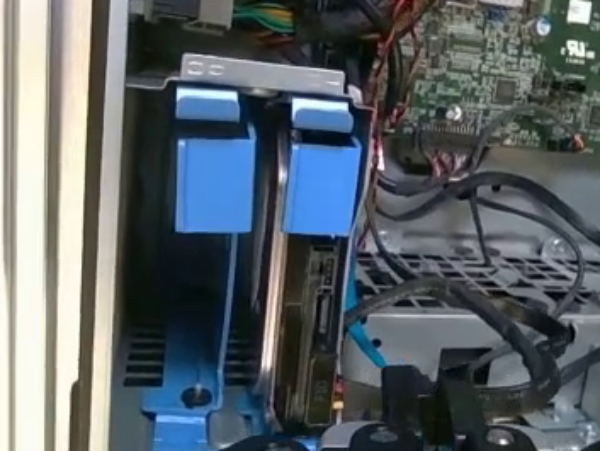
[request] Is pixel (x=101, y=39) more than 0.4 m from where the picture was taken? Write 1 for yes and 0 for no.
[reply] 0
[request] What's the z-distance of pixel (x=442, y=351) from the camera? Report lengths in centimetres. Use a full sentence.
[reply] From the viewpoint of this photo, pixel (x=442, y=351) is 27.8 cm away.
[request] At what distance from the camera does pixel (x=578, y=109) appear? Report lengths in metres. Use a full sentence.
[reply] The distance from the camera to pixel (x=578, y=109) is 0.348 m.
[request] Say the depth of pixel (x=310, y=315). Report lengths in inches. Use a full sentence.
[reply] Seen from the camera, pixel (x=310, y=315) lies at a depth of 8.1 in.
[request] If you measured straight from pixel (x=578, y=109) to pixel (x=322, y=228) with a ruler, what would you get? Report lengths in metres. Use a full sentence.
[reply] As the crow flies, pixel (x=578, y=109) to pixel (x=322, y=228) is 0.220 m.
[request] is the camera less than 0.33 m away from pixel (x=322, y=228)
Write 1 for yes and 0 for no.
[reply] 1
